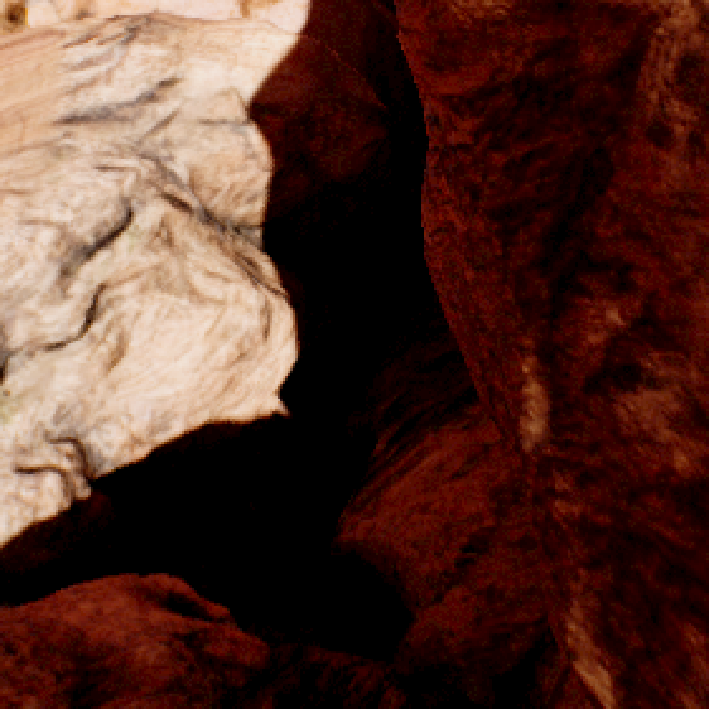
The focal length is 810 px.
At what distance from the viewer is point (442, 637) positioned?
45.4 ft

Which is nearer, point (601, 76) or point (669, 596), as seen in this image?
point (601, 76)

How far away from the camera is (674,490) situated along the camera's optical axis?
18.2 feet

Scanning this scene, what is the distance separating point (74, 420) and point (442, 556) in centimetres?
630

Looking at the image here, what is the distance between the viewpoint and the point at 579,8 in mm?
4863

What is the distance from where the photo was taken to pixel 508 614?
44.0ft

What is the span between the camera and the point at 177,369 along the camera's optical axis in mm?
12954

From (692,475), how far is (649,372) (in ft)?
2.19

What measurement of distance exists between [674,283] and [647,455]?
4.64ft

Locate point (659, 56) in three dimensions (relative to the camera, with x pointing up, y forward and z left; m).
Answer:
(1.73, 4.41, -1.77)

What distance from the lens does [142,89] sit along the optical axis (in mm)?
12372

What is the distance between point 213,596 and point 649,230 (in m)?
12.6

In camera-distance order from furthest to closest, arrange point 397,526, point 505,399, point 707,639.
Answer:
point 397,526, point 505,399, point 707,639

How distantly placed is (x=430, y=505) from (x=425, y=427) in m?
1.67

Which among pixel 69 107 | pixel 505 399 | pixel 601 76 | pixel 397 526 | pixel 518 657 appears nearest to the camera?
pixel 601 76

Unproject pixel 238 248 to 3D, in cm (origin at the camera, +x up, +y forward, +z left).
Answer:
(200, 1456, 210)

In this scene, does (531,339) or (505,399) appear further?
(505,399)

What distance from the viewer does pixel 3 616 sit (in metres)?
9.63

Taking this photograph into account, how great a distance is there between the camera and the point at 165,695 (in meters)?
9.09

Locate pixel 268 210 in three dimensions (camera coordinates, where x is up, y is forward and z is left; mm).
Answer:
(2793, 15073, 1620)

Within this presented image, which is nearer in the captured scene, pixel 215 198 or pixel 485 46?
pixel 485 46

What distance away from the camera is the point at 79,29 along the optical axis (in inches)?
528

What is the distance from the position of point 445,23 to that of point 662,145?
2.30 m
